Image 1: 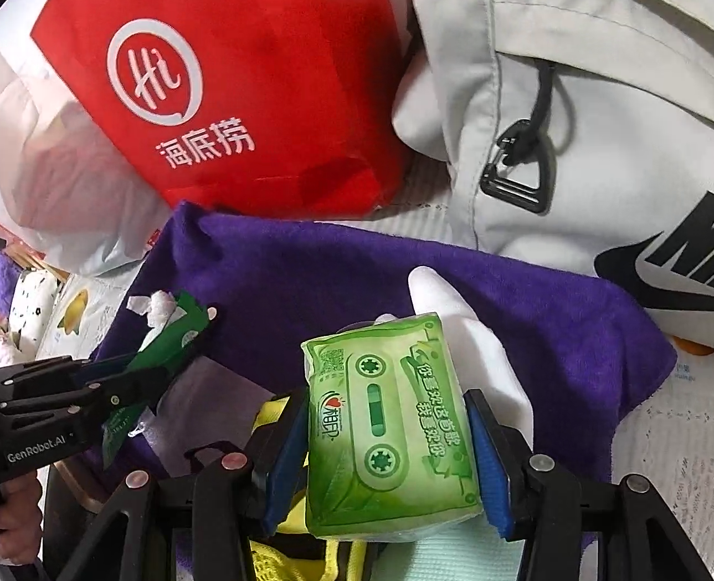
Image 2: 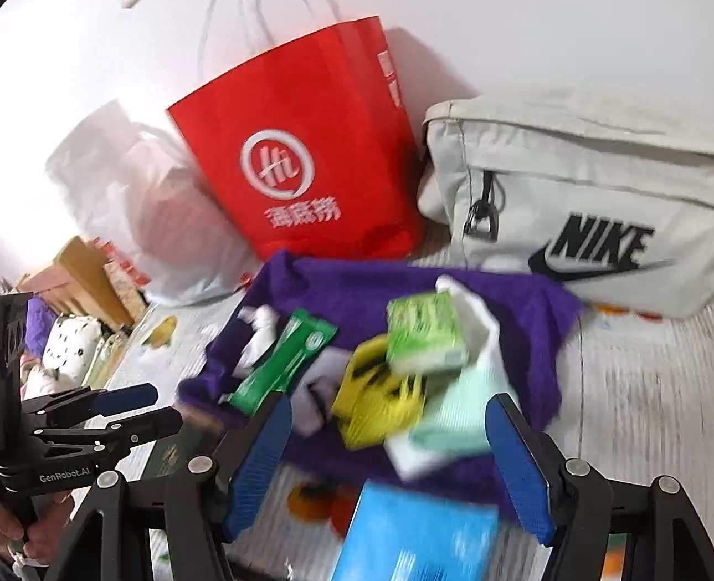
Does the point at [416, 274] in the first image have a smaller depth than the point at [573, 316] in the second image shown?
yep
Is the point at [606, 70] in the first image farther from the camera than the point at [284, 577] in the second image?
nope
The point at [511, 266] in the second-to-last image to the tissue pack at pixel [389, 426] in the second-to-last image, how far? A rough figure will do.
103 mm
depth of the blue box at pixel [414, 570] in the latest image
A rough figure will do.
141 mm
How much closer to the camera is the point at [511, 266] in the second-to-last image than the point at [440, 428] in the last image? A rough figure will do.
35 mm
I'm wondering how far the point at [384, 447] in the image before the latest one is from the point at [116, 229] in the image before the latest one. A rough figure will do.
337 mm
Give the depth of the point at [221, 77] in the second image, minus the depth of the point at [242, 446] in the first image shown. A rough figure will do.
100 mm
